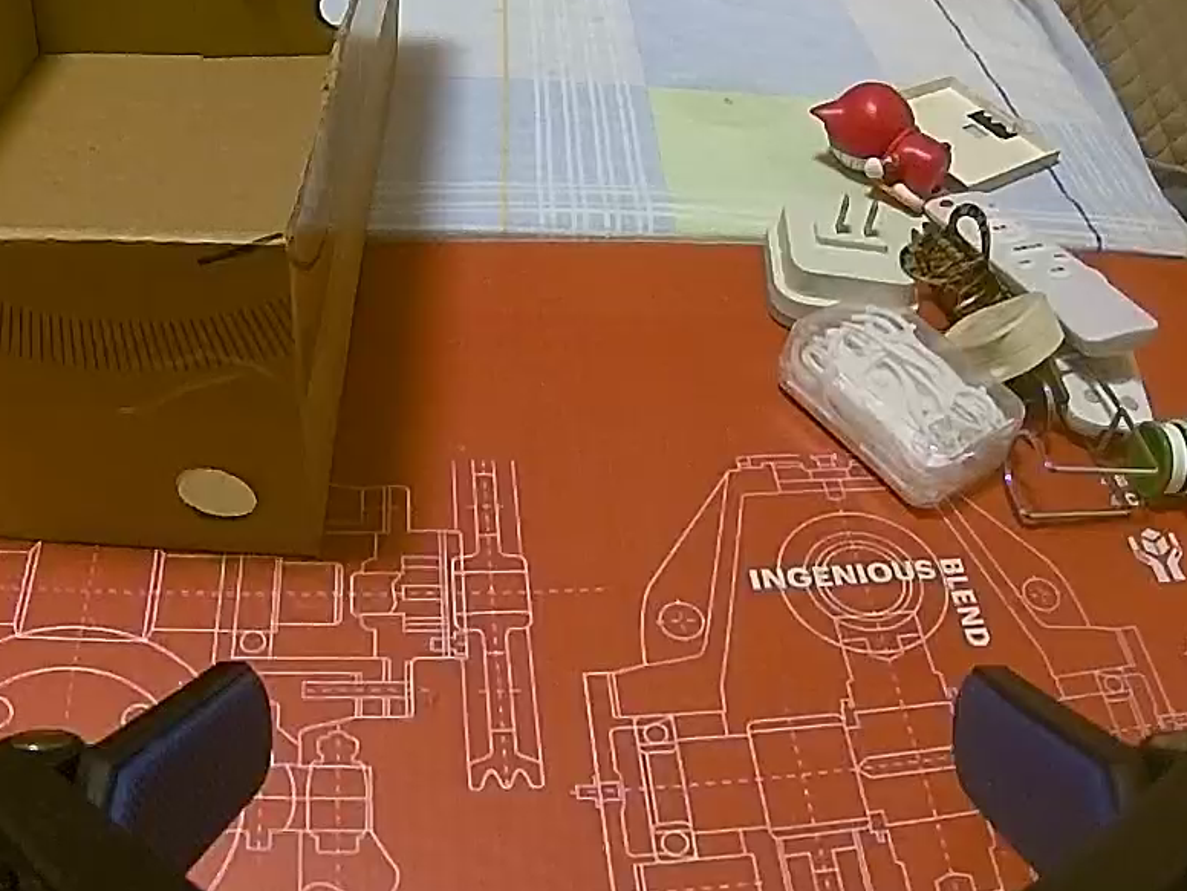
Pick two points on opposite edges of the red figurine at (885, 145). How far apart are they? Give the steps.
Real span ≈ 6.6 cm
Edges: (840, 95), (931, 195)
Apparent span = sqrt((931 - 840)^2 + (195 - 95)^2) = 135 px
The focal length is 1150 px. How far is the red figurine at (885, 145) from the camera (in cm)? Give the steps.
Distance from the camera = focal length * real span / apparent span = 1150 * 6.6 / 135 = 56.2 cm
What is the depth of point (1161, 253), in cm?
55.6
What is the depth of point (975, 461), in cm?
40.9
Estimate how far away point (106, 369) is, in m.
0.297
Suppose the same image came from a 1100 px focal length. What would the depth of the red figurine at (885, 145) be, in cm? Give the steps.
Distance from the camera = focal length * real span / apparent span = 1100 * 6.6 / 135 = 53.8 cm
